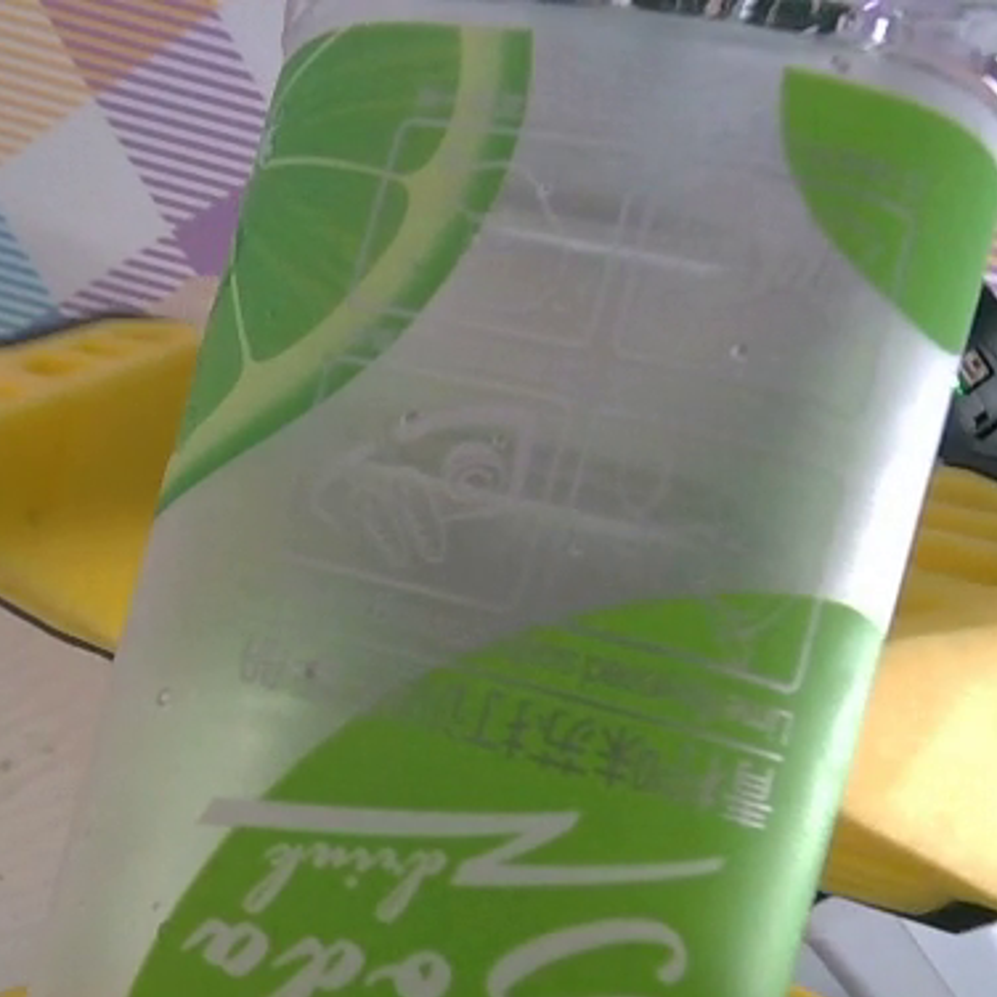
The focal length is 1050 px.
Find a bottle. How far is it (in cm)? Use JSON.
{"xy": [528, 611], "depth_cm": 6.0}
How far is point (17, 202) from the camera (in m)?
0.640
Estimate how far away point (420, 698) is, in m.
0.061
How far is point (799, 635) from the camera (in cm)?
6.1
